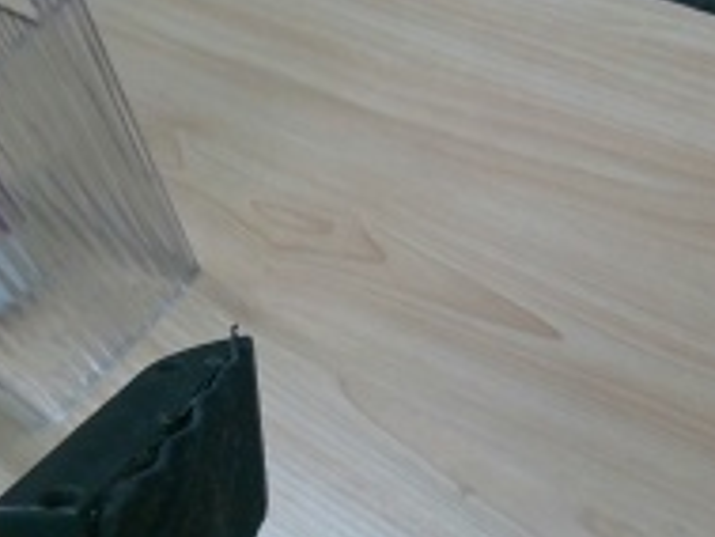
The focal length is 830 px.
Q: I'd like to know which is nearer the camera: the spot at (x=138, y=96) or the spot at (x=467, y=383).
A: spot at (x=467, y=383)
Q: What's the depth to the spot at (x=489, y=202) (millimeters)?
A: 315
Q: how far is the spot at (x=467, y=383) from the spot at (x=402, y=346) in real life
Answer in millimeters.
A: 27
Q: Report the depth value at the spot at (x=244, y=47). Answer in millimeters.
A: 396
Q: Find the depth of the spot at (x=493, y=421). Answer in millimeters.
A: 259
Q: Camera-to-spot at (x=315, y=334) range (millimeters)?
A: 292
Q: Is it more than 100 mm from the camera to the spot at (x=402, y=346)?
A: Yes.
